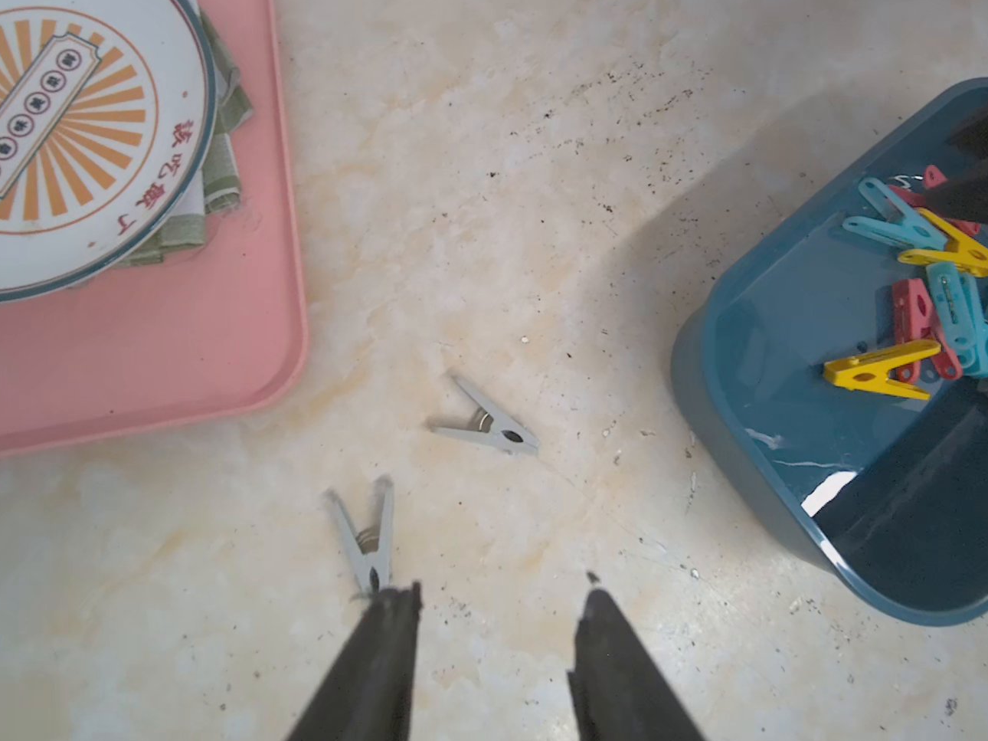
Suppose someone pokes the teal-blue clothespin located at <907, 232> so it slides left in the picture; does it go away from the centre or toward the centre of the frame?
1) away from the centre 2) toward the centre
2) toward the centre
Suppose a pointer is wrongly resting on the teal-blue clothespin located at <907, 232> instead of the grey clothespin located at <498, 430>. To fix it, should it slide left or right in the picture?
1) right 2) left
2) left
